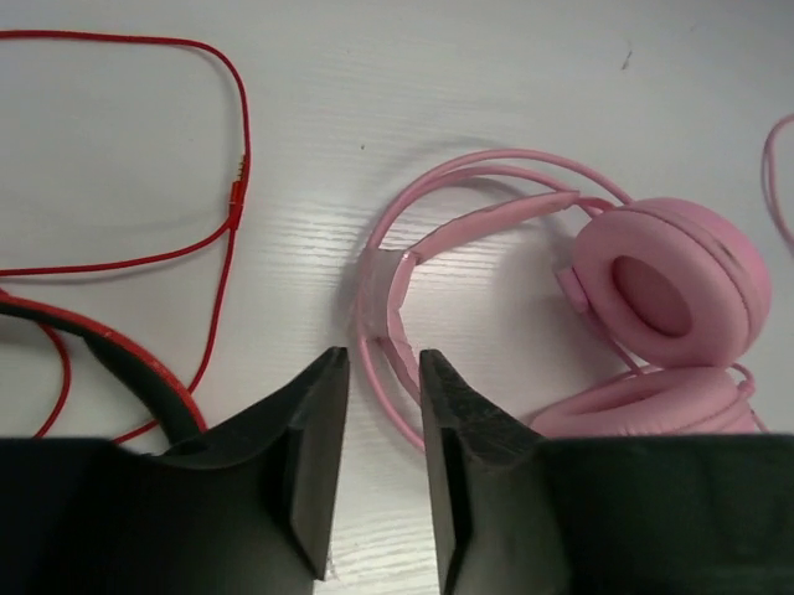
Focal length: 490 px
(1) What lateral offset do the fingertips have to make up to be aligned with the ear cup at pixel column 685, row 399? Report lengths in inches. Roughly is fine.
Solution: Around 5in to the right.
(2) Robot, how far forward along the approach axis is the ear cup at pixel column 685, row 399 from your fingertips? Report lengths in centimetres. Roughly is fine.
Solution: Approx. 2cm.
